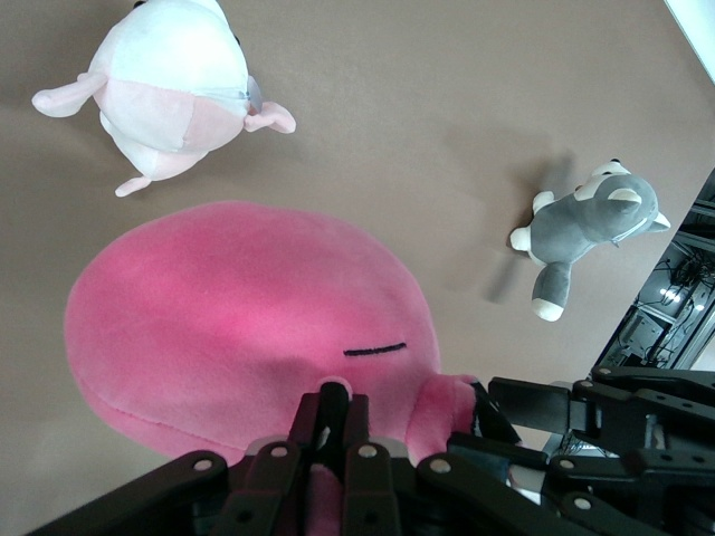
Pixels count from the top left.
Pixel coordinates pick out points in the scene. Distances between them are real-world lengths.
Prompt: how far is it pixel column 515, row 318 to pixel column 603, row 190
A rough figure will do.
Response: 295 millimetres

Prompt: Say the depth of pixel column 603, row 190. A rough figure will do.
Response: 619 millimetres

Prompt: So how far away from us is pixel column 515, row 318 in this picture? A rough figure will do.
Response: 823 millimetres

Prompt: how far away is pixel column 448, row 140 from pixel column 313, row 438
A rough figure will do.
Response: 535 millimetres

Prompt: Depth estimate for pixel column 93, row 69, please. A rough figure will do.
Response: 268 millimetres

Prompt: Distance between pixel column 79, row 302 and pixel column 66, row 367 please
A rough figure will do.
Response: 376 millimetres

Prompt: How far does pixel column 66, row 367 lie from the point of view of this shot? A rough figure will do.
Response: 464 millimetres

Prompt: Is pixel column 313, row 438 at a shallower depth than pixel column 79, row 302? True or false?
Response: true

